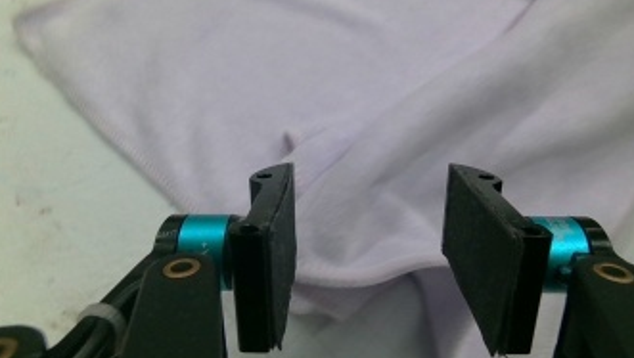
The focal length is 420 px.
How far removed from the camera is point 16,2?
27.4 cm

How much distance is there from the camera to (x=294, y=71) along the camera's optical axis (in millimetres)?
259

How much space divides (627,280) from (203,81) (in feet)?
0.757

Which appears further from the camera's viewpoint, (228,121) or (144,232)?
(228,121)

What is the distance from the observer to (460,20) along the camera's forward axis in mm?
297

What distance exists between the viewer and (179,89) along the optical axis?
0.804ft

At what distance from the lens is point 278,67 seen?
0.259 metres

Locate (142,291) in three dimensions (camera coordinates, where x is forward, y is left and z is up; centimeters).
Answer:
(6.4, 2.7, -1.7)

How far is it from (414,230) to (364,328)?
48mm

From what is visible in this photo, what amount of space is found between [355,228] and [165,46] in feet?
0.569

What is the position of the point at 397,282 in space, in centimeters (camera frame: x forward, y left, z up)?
(19.2, -3.7, -4.8)

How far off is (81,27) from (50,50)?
0.025 meters

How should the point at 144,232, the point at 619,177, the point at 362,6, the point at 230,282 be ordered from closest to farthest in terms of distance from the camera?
1. the point at 230,282
2. the point at 144,232
3. the point at 619,177
4. the point at 362,6

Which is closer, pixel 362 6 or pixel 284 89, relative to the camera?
pixel 284 89

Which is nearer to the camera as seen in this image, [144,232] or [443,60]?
[144,232]

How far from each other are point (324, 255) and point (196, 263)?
0.108m

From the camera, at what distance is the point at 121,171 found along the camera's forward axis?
213 millimetres

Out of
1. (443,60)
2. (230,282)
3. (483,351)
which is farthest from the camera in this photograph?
(443,60)

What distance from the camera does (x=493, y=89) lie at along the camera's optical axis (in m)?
0.207

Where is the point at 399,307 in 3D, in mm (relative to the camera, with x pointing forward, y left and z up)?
(186, -37, -58)

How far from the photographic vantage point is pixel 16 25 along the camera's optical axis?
263 millimetres

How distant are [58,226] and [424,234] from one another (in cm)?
16.9

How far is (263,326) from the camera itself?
0.079m
